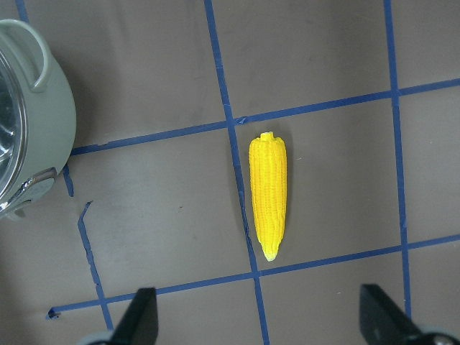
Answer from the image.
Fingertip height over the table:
33 centimetres
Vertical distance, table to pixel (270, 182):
4 centimetres
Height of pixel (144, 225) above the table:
0 centimetres
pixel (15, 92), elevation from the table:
13 centimetres
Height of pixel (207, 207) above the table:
0 centimetres
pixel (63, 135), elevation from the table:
6 centimetres
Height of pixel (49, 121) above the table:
9 centimetres
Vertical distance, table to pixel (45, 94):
10 centimetres
